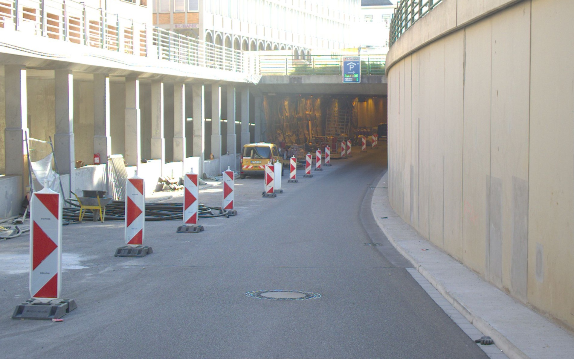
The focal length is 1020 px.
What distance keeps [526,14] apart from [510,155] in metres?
1.62

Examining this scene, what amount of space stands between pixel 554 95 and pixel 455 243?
6.72m

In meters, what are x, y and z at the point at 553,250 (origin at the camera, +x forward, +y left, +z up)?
(9.14, -2.39, -0.66)

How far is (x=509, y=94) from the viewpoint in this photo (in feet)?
36.7

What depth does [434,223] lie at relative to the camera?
60.5 ft

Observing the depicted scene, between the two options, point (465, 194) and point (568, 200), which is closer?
point (568, 200)

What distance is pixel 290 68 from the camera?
226 ft

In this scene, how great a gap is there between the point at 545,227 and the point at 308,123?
6896 cm

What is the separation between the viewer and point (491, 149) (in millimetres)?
12290

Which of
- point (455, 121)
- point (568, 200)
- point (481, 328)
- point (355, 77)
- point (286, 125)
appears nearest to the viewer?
point (568, 200)

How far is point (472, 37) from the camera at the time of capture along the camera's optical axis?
13682 mm

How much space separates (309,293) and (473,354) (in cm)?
386

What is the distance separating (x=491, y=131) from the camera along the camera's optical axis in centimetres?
1229

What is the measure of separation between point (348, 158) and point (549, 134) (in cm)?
6039

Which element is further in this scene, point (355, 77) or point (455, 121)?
point (355, 77)

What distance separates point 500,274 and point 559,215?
2.83m

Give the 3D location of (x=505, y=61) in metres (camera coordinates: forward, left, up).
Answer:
(11.39, -2.45, 1.27)

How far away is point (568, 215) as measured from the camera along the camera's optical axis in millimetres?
8725

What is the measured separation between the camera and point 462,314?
10205 millimetres

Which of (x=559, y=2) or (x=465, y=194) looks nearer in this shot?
(x=559, y=2)

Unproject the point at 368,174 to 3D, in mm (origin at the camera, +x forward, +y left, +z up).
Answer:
(55875, -4529, 94)

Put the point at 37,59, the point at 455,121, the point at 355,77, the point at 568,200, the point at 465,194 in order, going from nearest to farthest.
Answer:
the point at 568,200, the point at 465,194, the point at 455,121, the point at 37,59, the point at 355,77

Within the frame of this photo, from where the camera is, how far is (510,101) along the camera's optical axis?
1113 centimetres
